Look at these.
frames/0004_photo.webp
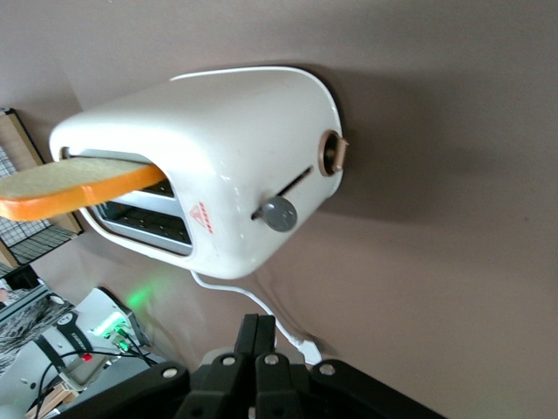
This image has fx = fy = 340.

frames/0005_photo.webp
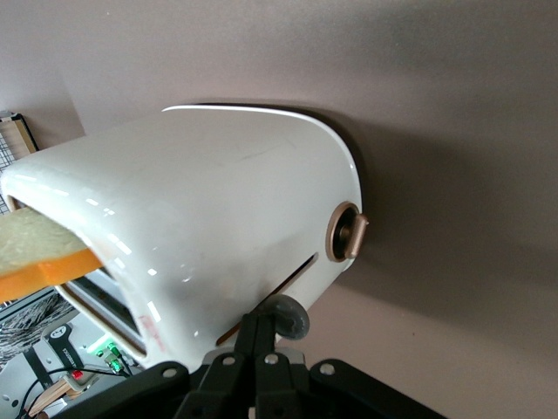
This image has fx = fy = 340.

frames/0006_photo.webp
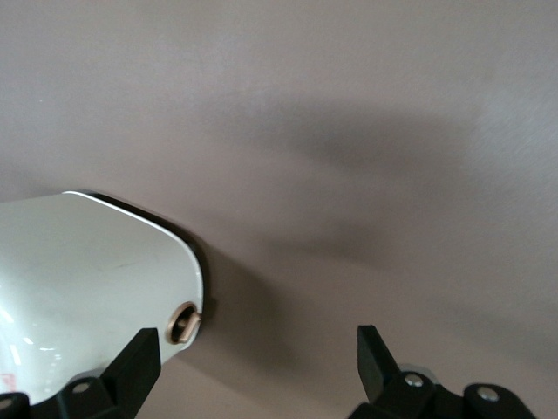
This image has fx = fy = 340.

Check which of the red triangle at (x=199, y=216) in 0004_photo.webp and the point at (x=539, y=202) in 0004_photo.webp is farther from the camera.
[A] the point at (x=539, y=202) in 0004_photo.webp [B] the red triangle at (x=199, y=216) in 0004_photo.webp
A

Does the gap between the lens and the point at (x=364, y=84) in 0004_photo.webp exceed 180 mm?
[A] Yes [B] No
A

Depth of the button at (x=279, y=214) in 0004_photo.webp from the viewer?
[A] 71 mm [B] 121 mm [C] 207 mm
C

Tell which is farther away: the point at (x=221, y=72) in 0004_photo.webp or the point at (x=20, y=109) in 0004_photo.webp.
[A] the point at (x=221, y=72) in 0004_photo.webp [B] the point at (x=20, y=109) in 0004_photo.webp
B

